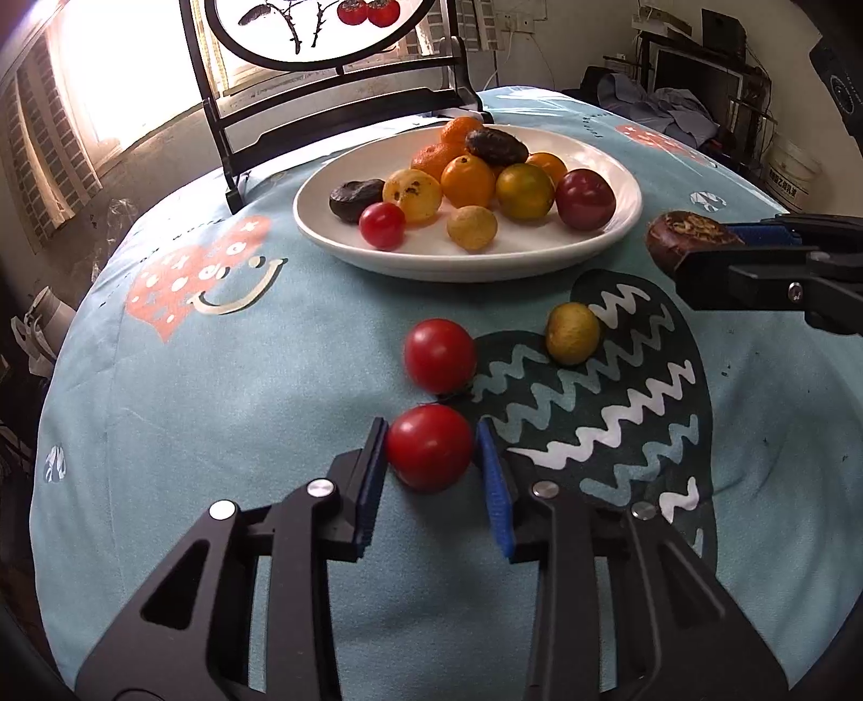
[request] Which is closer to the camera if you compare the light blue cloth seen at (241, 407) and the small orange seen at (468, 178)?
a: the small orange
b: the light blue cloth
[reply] b
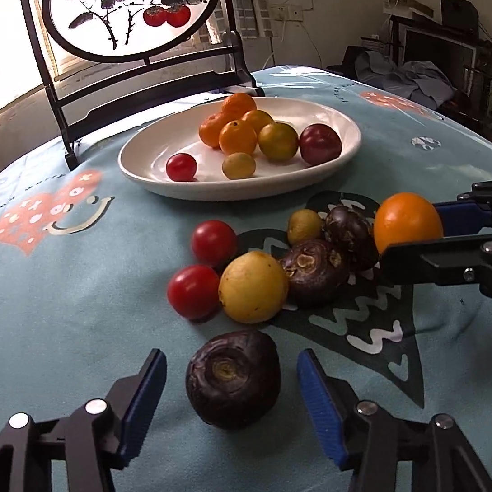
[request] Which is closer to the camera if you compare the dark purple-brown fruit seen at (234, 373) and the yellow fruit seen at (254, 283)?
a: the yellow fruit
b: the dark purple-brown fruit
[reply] b
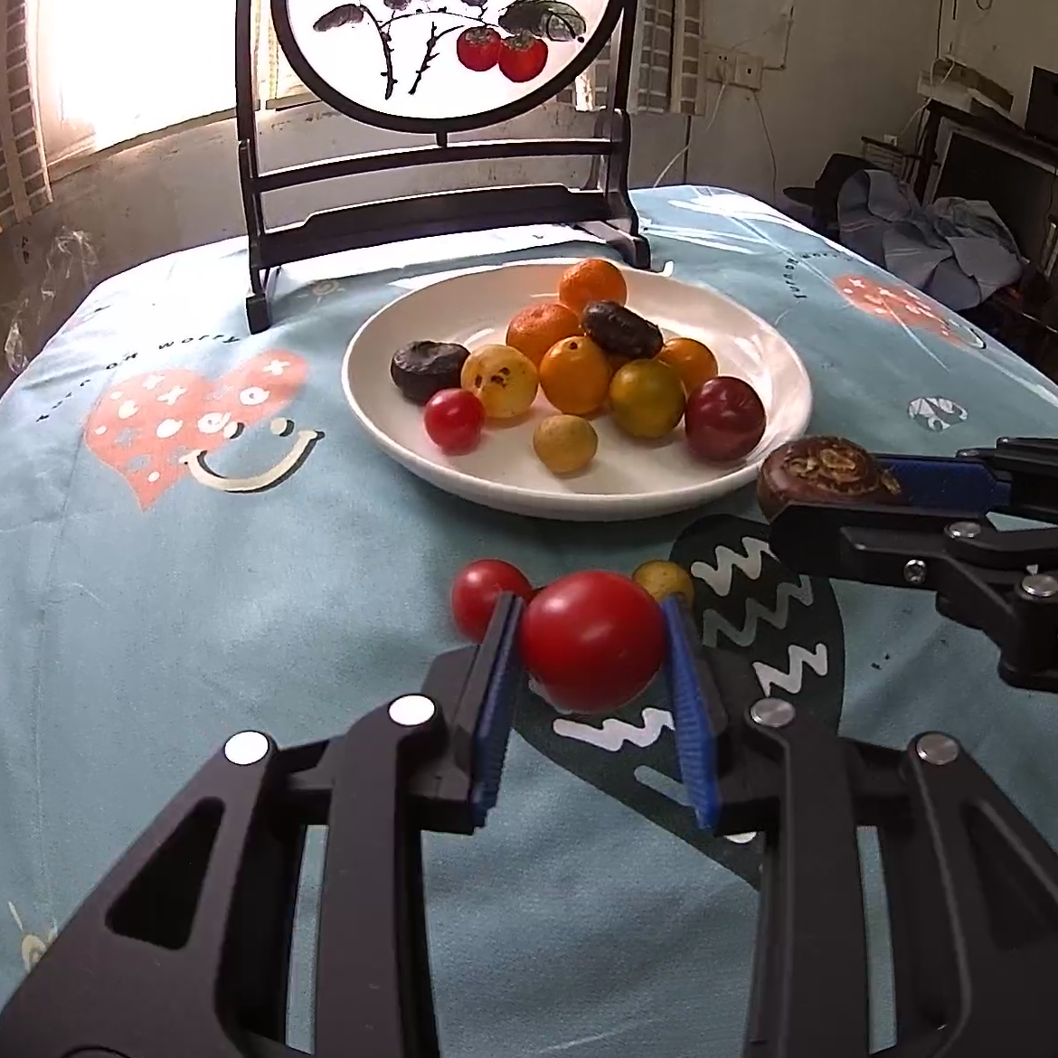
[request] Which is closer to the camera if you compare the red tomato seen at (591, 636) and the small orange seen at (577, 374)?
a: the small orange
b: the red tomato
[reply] b
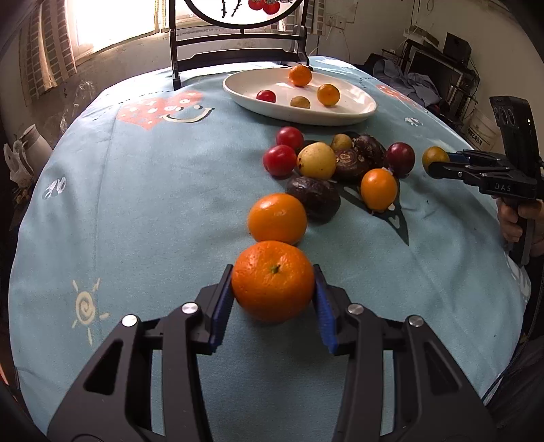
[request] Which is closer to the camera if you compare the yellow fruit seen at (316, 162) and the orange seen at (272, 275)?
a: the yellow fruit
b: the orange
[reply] b
